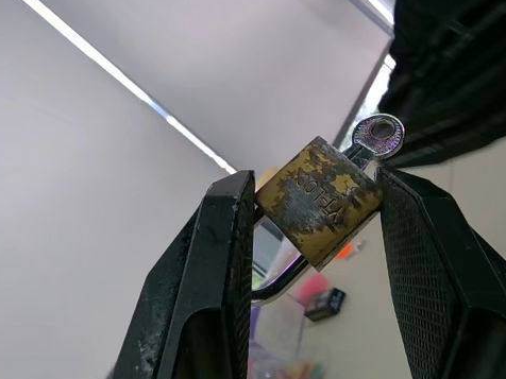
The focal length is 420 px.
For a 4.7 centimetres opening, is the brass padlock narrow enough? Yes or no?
yes
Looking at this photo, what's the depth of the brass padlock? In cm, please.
10.2
